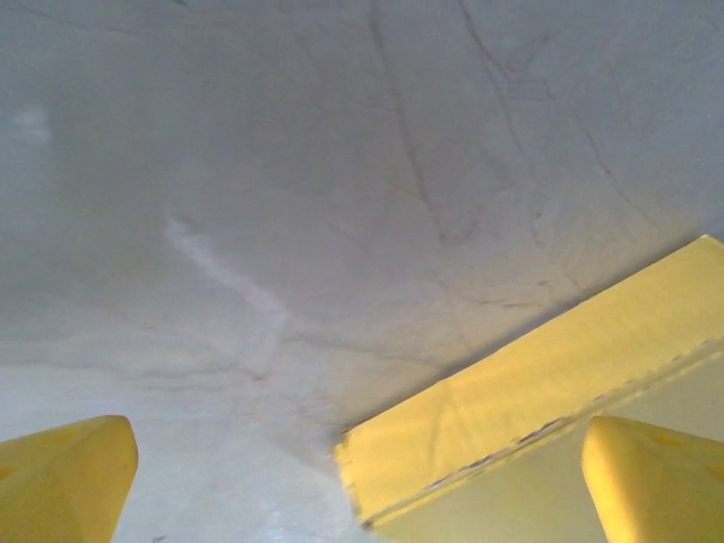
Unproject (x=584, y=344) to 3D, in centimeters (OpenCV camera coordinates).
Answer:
(6.8, 2.1, 13.1)

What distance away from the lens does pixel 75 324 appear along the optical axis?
4.26 inches

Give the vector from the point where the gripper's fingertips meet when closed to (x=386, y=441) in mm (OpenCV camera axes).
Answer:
(9, 19, 50)

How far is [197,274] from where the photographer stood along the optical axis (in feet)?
0.349

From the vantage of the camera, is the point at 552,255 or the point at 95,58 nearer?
the point at 95,58

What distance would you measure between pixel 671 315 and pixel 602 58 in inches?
2.93

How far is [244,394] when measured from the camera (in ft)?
0.443

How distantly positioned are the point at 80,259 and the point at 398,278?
0.076 meters

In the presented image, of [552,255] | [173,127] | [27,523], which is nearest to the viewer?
[27,523]

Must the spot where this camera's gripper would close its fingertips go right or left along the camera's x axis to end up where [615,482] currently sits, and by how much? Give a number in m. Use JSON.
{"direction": "right", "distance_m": 0.048}

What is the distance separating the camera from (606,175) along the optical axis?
11.2 cm

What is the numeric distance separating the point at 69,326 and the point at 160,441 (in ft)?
0.172

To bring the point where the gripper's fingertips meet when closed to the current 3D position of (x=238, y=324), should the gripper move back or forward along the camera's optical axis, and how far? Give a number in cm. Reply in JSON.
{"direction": "forward", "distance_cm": 2.5}

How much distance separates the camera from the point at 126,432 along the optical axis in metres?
0.092

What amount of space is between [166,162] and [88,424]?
2.10 inches

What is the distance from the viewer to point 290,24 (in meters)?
0.079

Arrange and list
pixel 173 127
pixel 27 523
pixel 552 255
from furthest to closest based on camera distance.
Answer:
pixel 552 255
pixel 173 127
pixel 27 523

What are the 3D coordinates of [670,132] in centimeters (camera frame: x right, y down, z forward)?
(7.7, -3.5, 10.8)

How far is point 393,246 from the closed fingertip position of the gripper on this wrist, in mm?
47

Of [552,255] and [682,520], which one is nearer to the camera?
[682,520]

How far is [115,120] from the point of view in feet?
0.273

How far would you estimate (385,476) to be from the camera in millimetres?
136

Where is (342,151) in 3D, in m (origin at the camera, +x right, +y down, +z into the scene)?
(-0.003, -0.026, 0.095)

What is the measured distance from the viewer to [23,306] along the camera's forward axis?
0.337 ft

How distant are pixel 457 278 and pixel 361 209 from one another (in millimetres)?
37

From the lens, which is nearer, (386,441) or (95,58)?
(95,58)
